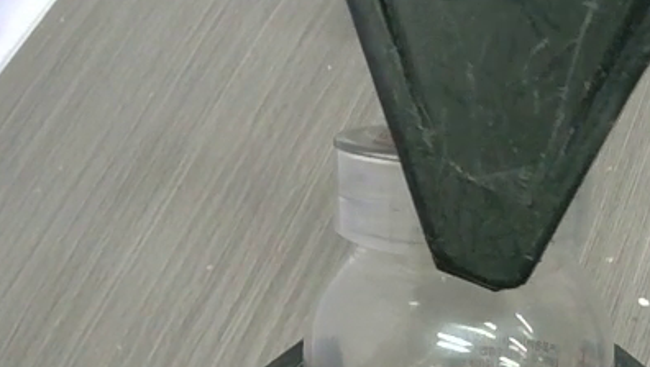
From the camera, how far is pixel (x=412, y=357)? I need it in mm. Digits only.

94

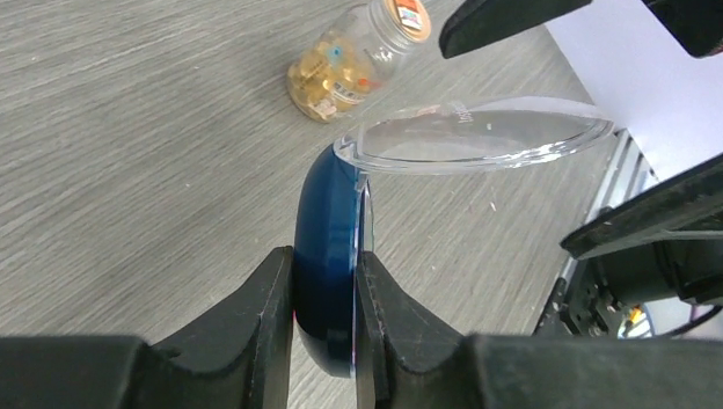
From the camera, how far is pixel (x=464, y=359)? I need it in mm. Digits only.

39

